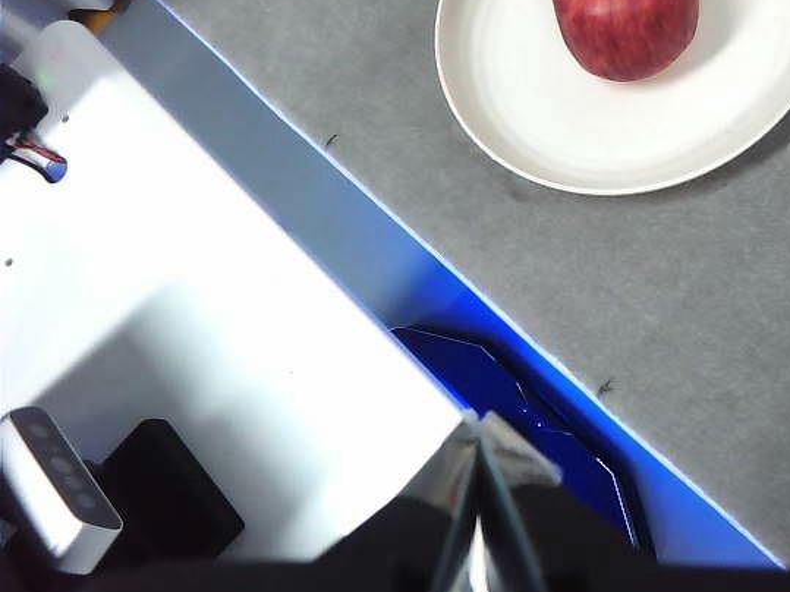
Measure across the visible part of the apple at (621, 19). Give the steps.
Actual span ≈ 6.6 cm
Edges: (557, 19), (696, 19)
Span in pixels = 696 - 557 = 139 px
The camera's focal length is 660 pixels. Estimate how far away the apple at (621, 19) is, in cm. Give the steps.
Distance from the camera = focal length * actual span / span in pixels = 660 * 6.6 / 139 = 31.3 cm
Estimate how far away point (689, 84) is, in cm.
35.1
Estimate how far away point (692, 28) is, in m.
0.325
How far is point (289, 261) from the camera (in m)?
0.393
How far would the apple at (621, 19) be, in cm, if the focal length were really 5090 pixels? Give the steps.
Distance from the camera = focal length * actual span / span in pixels = 5090 * 6.6 / 139 = 241.7 cm
